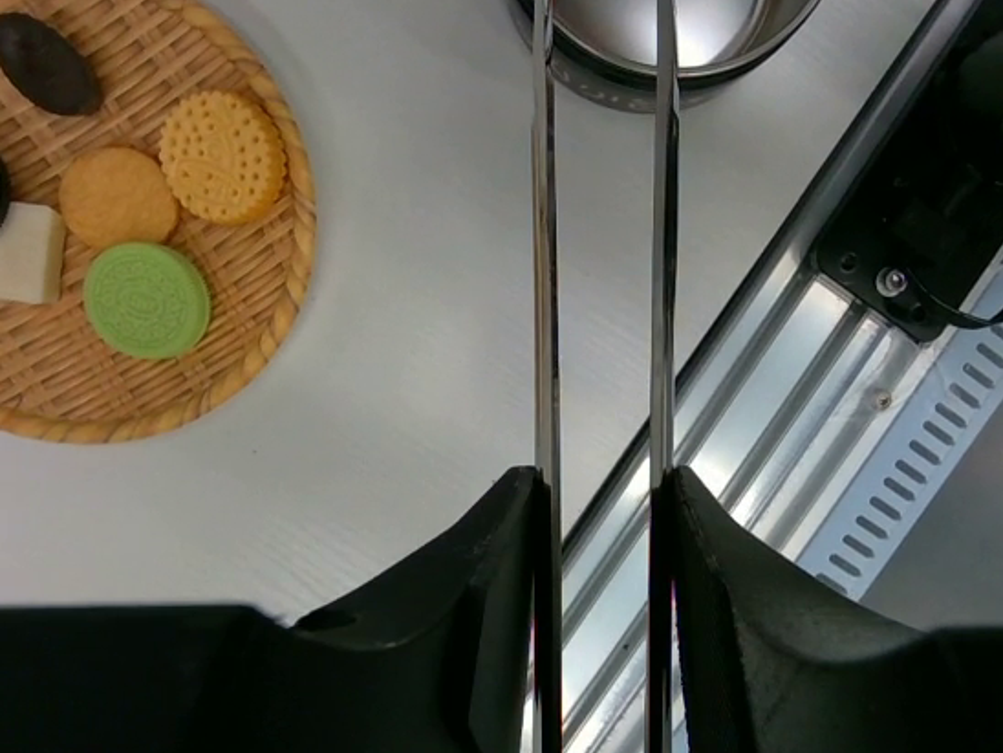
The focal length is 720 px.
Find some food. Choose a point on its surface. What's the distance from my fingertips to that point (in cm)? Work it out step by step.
Where the fingertips would meet: pixel (599, 485), depth ≈ 14.9 cm
Food: pixel (33, 231), depth ≈ 25.9 cm
Forward = object depth - fingertip depth = 25.9 - 14.9 = 11.0 cm
Right of the fingertips ≈ -20.6 cm
Down from the fingertips ≈ -7.8 cm
Total distance = √(forward² + right² + down²) = √(11.0² + (-20.6)² + (-7.8)²) = 24.6 cm
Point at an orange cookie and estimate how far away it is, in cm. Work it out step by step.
Pixel: (222, 152)
Edges: (223, 92), (223, 222)
Size in pixels = 222 - 92 = 130 px
Real size ≈ 4.6 cm
Depth = focal length × real size / size in pixels = 720 × 4.6 / 130 = 25.5 cm
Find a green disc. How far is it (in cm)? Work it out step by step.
Pixel: (149, 301)
Edges: (85, 300), (209, 300)
Size in pixels = 209 - 85 = 124 px
Real size ≈ 4.6 cm
Depth = focal length × real size / size in pixels = 720 × 4.6 / 124 = 26.7 cm
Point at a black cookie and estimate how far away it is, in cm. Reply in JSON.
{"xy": [43, 63], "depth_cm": 24.7}
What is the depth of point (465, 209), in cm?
29.6
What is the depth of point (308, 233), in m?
0.269
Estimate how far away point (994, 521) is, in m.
0.345
